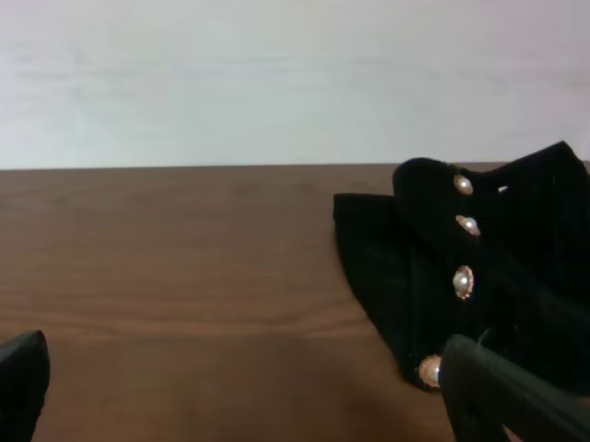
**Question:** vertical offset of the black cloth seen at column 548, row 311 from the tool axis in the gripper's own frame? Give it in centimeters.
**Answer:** down by 9.4

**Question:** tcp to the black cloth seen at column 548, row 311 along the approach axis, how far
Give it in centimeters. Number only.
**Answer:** 14.3

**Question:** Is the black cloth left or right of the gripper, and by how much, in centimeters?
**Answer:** right by 20.2

